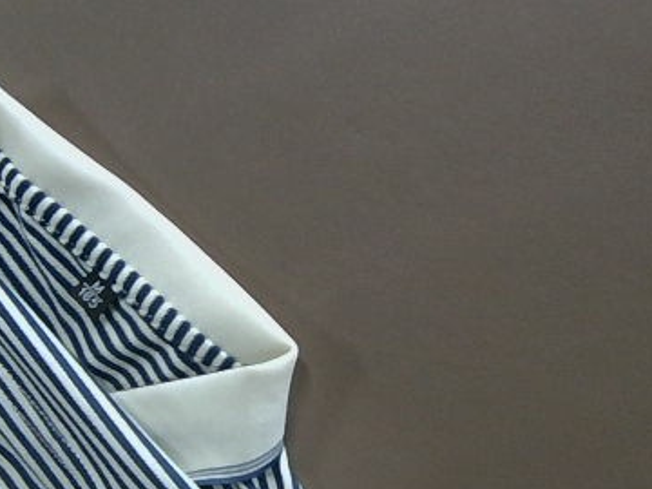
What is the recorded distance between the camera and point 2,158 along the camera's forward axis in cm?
29.1

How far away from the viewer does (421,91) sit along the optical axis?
0.934 feet

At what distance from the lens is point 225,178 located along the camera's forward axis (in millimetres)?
302

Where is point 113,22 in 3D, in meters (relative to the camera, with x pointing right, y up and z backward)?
(-0.078, 0.081, -0.313)

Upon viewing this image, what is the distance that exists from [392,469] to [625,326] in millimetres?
92

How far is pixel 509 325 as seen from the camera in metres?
0.277

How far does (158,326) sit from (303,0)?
0.123 m

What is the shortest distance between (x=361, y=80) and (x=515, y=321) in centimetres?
9.7

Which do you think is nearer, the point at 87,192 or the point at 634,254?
the point at 634,254

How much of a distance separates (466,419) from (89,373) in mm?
127

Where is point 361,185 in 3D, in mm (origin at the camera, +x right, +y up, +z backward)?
(12, 20, -290)

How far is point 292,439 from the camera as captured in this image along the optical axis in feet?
0.972

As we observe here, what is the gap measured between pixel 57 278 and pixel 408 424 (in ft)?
0.431

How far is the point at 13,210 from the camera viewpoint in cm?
29.2

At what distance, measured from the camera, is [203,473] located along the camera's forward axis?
27.5 centimetres

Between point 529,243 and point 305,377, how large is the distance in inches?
3.57

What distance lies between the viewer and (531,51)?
27.6cm

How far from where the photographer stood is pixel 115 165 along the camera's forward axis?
31.3cm

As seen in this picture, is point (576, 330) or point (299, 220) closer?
point (576, 330)

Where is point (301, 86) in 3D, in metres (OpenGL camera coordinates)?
(-0.008, 0.055, -0.295)
